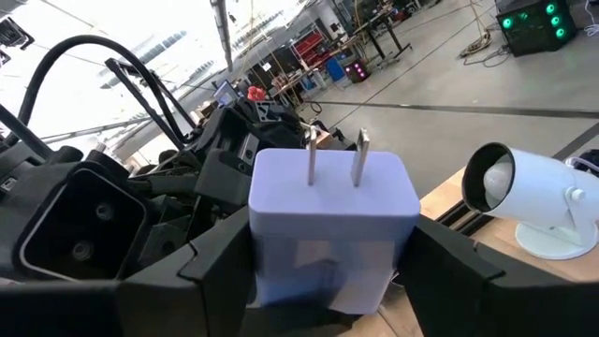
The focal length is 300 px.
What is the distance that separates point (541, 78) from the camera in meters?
2.533

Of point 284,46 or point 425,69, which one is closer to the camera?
point 425,69

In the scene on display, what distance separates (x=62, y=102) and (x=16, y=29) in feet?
4.570

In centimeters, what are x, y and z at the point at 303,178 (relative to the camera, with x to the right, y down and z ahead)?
(0.2, 0.3, 8.7)

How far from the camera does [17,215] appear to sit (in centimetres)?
12.0

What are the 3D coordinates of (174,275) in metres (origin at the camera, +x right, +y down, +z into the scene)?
(-0.024, 0.021, 0.060)

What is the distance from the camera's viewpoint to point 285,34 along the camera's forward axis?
5496mm

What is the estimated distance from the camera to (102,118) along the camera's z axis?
179.45 inches

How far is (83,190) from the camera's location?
0.438ft

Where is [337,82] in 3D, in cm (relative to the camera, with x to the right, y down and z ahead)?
(80.5, -173.9, 624.4)

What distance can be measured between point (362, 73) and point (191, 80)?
3.114 m

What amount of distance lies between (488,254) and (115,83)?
17.764 feet

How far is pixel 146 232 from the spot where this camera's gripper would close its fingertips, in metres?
0.100

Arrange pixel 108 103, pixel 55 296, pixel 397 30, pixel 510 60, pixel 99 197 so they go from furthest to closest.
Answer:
pixel 397 30 → pixel 108 103 → pixel 510 60 → pixel 99 197 → pixel 55 296

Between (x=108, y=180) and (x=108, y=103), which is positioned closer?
(x=108, y=180)

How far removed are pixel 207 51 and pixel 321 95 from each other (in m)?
2.287

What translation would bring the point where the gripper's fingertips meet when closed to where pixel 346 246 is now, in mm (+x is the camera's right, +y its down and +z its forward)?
(3, 4, -24)

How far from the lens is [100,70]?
432.0cm

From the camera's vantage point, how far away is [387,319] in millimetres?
552

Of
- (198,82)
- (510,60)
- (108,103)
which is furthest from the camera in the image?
(198,82)

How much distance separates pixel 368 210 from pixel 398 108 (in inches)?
164.49

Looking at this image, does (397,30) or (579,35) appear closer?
(579,35)

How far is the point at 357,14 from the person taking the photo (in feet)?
18.177

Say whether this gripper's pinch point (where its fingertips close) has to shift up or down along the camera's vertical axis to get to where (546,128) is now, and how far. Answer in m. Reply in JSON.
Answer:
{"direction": "up", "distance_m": 0.277}

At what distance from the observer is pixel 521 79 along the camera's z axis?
2.707 meters

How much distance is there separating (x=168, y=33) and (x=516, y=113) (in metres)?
4.980

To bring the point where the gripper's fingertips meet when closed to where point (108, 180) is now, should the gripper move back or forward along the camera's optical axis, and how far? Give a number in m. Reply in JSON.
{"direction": "forward", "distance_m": 0.035}
